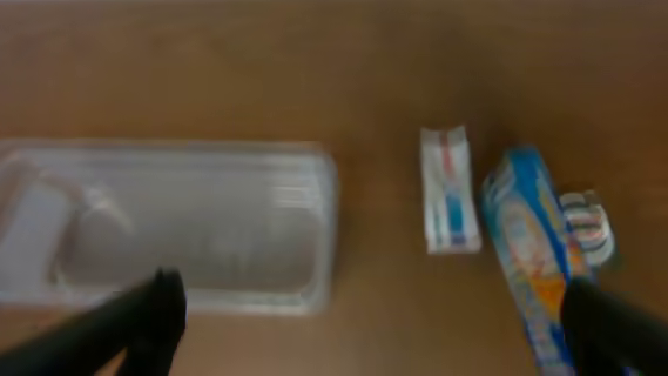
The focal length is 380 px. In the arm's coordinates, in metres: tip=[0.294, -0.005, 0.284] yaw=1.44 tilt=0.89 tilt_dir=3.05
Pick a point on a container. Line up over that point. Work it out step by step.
Container: at (121, 209)
Going straight down, the gripper lands at: (389, 339)
Error right in the picture ≈ -0.292 m
Error up in the picture ≈ 0.127 m
Picture right, in the arm's axes = (cos(yaw), sin(yaw)) = (cos(1.44), sin(1.44)) = (0.130, 0.991)
Picture up, in the arm's axes = (-sin(yaw), cos(yaw)) = (-0.991, 0.130)
Move = error right × picture right + error up × picture up = -0.292 × (0.130, 0.991) + 0.127 × (-0.991, 0.130) = (-0.164, -0.273) m
Target = tip + move = (0.294, -0.005) + (-0.164, -0.273) = (0.130, -0.278) m
Distance to move = √((-0.164)² + (-0.273)²) = 0.318 m
Lined up before the move (within 0.02 m)? 0.318 ≥ 0.02, so no
